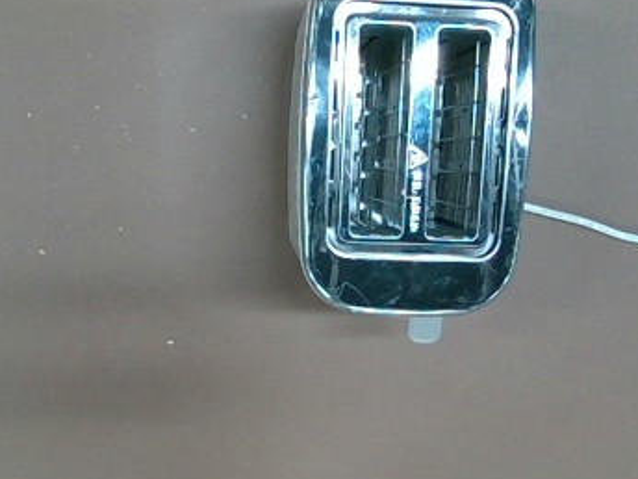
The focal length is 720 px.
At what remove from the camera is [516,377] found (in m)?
0.698

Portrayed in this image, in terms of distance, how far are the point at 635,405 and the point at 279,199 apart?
1.337 feet

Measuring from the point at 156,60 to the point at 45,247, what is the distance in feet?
0.644

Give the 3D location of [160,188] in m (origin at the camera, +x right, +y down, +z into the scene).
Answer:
(-0.144, -0.045, 0.649)

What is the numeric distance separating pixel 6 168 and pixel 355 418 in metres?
0.397

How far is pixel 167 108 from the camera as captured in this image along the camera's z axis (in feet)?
2.105

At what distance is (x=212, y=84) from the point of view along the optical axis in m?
0.642

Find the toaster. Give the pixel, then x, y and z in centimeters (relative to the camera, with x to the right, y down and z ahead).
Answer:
[416, 179], at (6.5, -4.0, 48.5)

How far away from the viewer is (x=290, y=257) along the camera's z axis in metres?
0.666

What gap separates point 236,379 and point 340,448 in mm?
123

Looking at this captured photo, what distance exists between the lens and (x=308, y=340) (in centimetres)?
67.7

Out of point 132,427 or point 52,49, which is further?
point 132,427

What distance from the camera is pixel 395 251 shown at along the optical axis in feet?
1.598

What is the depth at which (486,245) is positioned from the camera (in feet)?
1.625

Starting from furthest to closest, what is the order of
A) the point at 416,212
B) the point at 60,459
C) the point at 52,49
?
the point at 60,459
the point at 52,49
the point at 416,212

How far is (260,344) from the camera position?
67.3cm

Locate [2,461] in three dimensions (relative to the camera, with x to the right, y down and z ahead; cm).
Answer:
(-30.2, 21.2, 66.5)
